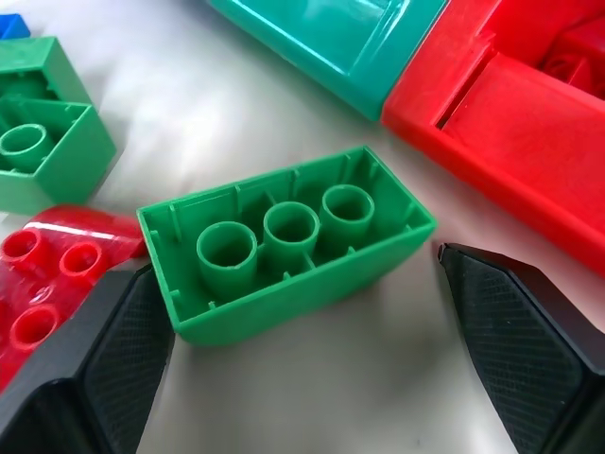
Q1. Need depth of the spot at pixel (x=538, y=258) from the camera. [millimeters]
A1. 100 millimeters

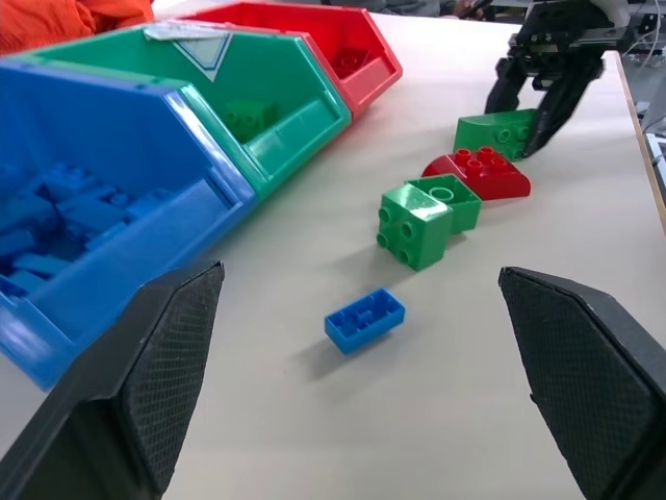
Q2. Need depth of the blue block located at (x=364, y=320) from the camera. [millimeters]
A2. 172 millimeters

